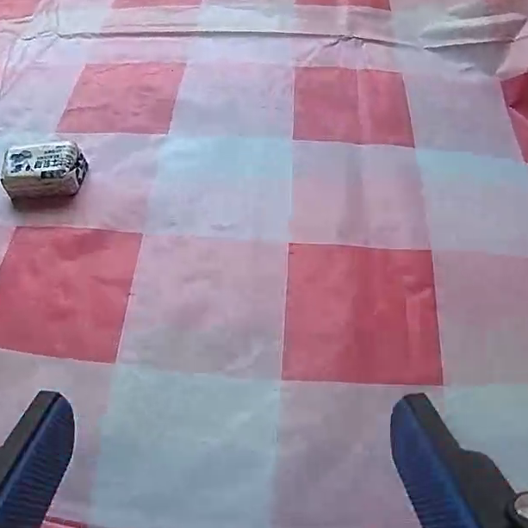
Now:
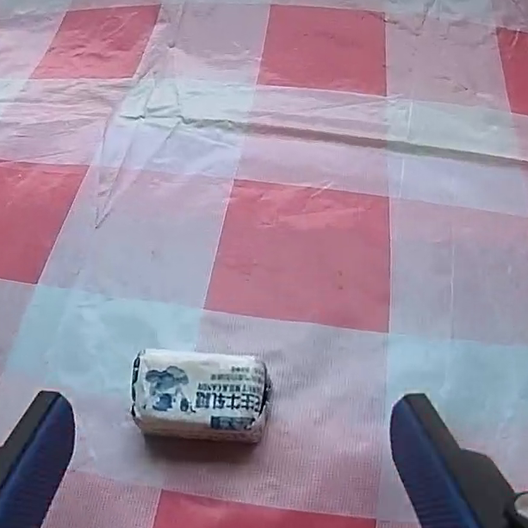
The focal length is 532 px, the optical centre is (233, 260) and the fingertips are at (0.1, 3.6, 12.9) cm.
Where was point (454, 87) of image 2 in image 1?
out of view
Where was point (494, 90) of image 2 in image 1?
out of view
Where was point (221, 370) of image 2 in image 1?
[50, 149]
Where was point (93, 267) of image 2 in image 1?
out of view
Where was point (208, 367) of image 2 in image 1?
[43, 148]
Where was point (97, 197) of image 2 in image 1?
out of view
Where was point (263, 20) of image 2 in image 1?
out of view
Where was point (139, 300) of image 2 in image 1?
[16, 134]
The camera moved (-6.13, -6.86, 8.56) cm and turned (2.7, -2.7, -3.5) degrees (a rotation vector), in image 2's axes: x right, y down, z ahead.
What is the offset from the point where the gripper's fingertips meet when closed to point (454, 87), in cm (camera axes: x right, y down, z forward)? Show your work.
Same point in image 1: out of view, so can't triangulate
Depth by eye ≈ 20.8 cm
Right of the camera ≈ 9.6 cm
Down from the camera ≈ -7.5 cm
Offset = (right, down, depth) − fingertips = (9.6, -7.5, 20.8) − (0.1, 3.6, 12.9) = (9.5, -11.1, 7.9) cm
Between the fingers? no
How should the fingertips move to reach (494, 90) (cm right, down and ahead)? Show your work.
Same point in image 1: out of view, so can't triangulate
Depth by eye ≈ 20.6 cm
Right of the camera ≈ 11.5 cm
Down from the camera ≈ -7.5 cm
Offset = (right, down, depth) − fingertips = (11.5, -7.5, 20.6) − (0.1, 3.6, 12.9) = (11.4, -11.1, 7.7) cm
Between the fingers? no
